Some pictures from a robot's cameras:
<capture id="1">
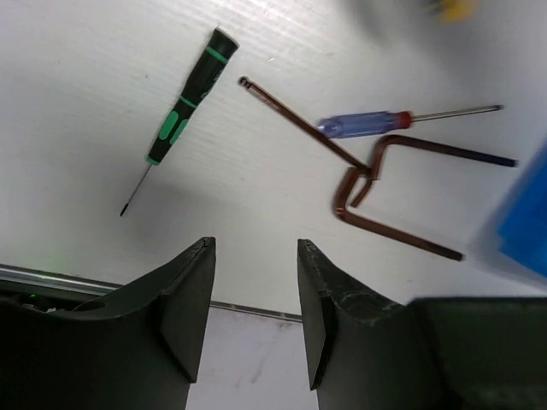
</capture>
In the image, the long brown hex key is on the right.
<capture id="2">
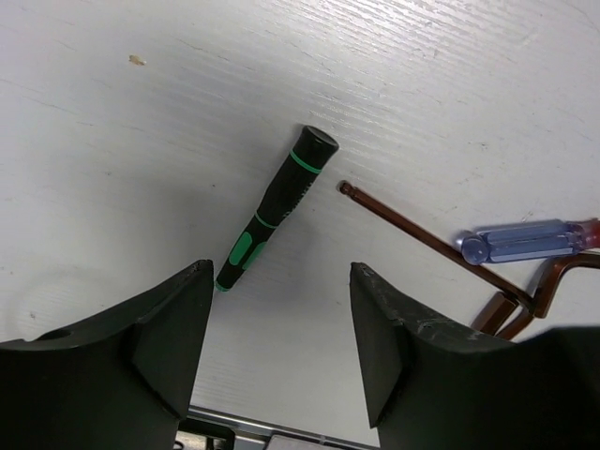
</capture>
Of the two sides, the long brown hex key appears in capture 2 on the right.
